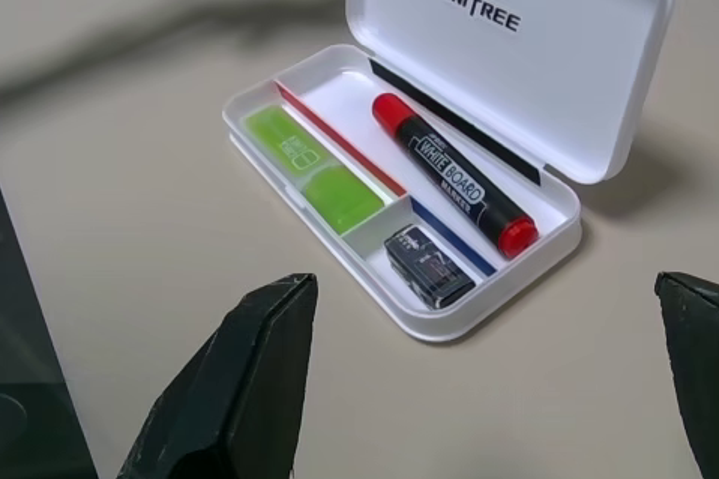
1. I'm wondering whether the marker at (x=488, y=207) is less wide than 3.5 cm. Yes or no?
Yes
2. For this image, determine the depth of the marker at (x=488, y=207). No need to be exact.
23 cm
